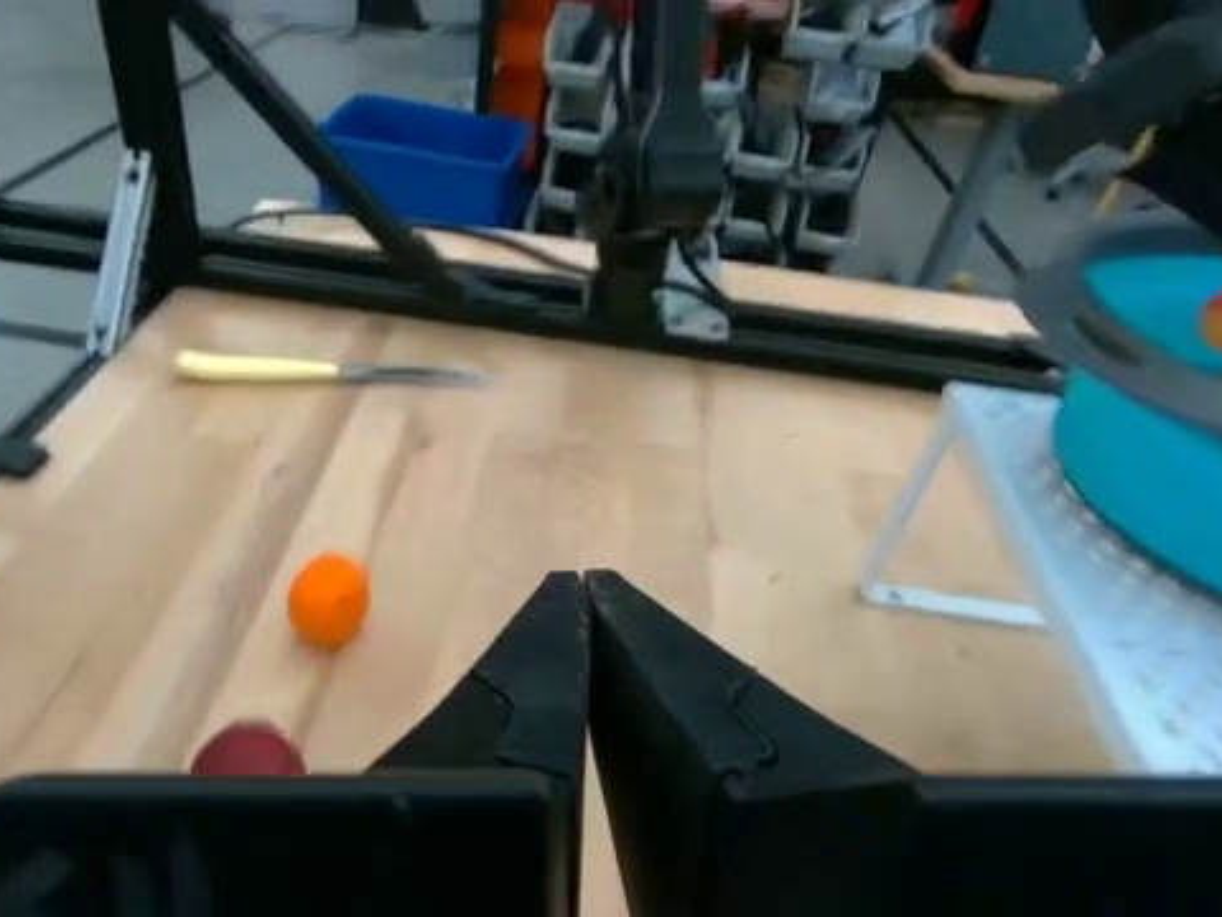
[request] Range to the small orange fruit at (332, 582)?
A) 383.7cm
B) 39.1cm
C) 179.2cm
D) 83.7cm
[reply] B) 39.1cm
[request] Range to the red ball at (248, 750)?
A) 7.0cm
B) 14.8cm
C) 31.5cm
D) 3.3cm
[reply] C) 31.5cm
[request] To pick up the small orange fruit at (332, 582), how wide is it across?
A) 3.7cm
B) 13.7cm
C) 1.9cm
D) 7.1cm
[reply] A) 3.7cm
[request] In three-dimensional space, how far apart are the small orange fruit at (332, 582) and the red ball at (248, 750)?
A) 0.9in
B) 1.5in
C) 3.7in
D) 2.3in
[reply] C) 3.7in
